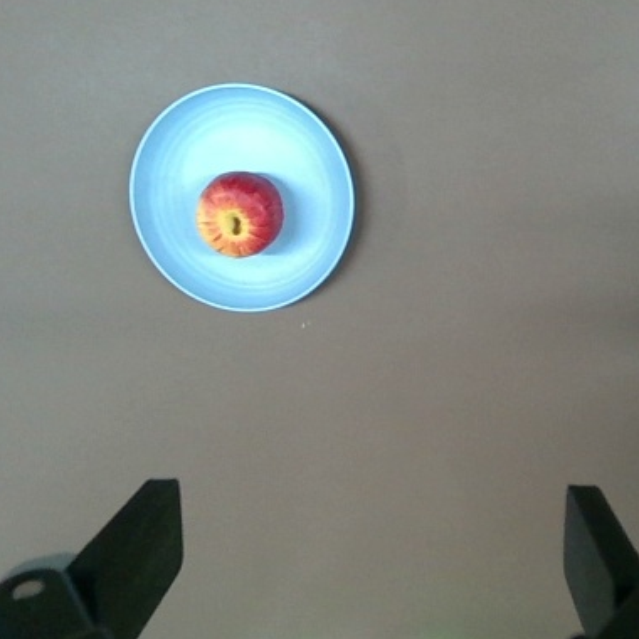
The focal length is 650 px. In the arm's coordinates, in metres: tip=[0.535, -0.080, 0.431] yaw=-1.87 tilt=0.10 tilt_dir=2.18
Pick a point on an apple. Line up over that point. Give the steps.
Apple: at (239, 205)
Going straight down, the gripper lands at: (433, 264)
Gap right in the picture ≈ -0.153 m
Gap up in the picture ≈ 0.059 m
Picture right, in the arm's axes = (cos(yaw), sin(yaw)) = (cos(-1.87), sin(-1.87)) = (-0.295, -0.956)
Picture up, in the arm's axes = (-sin(yaw), cos(yaw)) = (0.956, -0.295)
Move = gap right * picture right + gap up * picture up = -0.153 * (-0.295, -0.956) + 0.059 * (0.956, -0.295) = (0.102, 0.129) m
Goal = tip + move = (0.535, -0.080) + (0.102, 0.129) = (0.637, 0.049) m
Distance to move = sqrt(0.102^2 + 0.129^2) = 0.164 m
Already lined up (within 0.02 m)? 0.164 >= 0.02, so no
